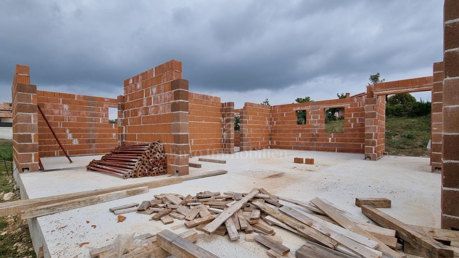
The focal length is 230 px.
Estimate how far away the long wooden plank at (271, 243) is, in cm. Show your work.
Opposite edges: (255, 234), (287, 253)
Real size ≈ 36.6 cm
Size in pixels = √((287 - 255)² + (253 - 234)²) = 37 px
Distance = focal length × real size / size in pixels = 230 × 36.6 / 37 = 227.5 cm
